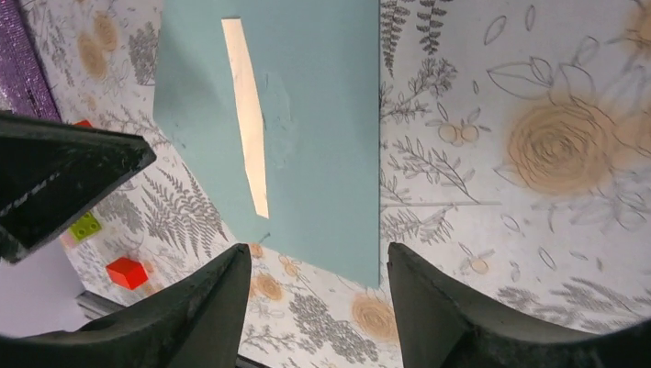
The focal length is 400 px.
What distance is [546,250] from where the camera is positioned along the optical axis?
193mm

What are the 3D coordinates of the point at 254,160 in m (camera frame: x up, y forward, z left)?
(0.017, 0.280, 0.050)

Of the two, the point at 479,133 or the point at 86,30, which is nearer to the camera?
the point at 479,133

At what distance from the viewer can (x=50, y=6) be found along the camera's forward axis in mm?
352

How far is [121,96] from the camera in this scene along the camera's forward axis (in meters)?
0.349

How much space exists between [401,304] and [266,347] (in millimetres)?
318

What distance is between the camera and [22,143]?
18.5cm

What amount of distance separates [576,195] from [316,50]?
0.478 feet

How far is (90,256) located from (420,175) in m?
0.571

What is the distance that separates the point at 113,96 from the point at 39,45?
118 mm

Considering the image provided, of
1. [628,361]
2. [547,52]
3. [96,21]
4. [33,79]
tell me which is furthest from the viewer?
[33,79]

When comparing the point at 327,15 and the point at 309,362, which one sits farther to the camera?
the point at 309,362

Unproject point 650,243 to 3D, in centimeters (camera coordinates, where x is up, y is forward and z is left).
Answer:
(-2.5, 16.6, -13.7)

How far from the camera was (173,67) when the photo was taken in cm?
29.1

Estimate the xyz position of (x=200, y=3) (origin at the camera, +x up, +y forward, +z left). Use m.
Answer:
(0.113, 0.251, 0.078)

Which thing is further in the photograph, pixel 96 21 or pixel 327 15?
pixel 96 21

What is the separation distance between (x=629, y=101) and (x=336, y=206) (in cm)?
15.7

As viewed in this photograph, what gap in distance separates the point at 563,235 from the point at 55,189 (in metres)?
0.249

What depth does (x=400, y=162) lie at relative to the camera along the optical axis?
0.218 metres

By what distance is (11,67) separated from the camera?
15.07 inches

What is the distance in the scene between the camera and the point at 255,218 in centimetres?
31.1

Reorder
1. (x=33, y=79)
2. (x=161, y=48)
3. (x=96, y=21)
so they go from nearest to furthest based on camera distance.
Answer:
(x=161, y=48) < (x=96, y=21) < (x=33, y=79)

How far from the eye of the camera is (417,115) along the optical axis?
202mm
